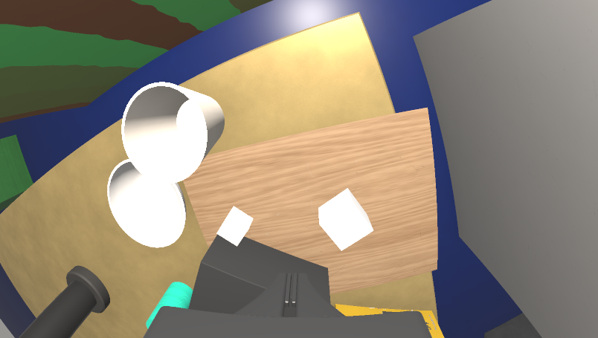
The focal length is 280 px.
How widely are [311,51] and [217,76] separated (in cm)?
9.5

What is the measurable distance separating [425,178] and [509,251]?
58.9cm

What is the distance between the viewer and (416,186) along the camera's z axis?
0.911ft

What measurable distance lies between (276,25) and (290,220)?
0.737m

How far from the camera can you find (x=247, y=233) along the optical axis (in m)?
0.302

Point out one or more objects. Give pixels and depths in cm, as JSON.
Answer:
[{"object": "cup", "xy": [169, 131], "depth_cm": 25.6}, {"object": "bowl", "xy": [146, 206], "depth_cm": 29.6}, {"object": "block", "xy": [235, 226], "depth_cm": 27.2}, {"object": "cube", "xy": [344, 220], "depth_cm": 25.1}, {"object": "box", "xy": [248, 275], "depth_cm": 24.4}]

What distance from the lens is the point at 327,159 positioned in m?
0.274

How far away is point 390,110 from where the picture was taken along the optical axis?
0.259 meters

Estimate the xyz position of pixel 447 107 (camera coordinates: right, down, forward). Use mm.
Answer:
(460, -193, 763)

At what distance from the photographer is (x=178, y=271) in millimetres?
327

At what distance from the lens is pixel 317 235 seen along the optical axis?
0.981 ft

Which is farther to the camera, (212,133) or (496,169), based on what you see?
(496,169)

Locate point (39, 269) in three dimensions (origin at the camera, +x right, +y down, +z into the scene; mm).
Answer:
(-533, 204, 365)

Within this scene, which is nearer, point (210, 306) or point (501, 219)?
point (210, 306)

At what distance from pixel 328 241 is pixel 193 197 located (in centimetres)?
15.9

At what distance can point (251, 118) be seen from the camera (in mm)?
268

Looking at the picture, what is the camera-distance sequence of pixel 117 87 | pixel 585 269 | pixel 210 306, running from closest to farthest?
pixel 210 306, pixel 585 269, pixel 117 87

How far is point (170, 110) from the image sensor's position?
0.815 ft
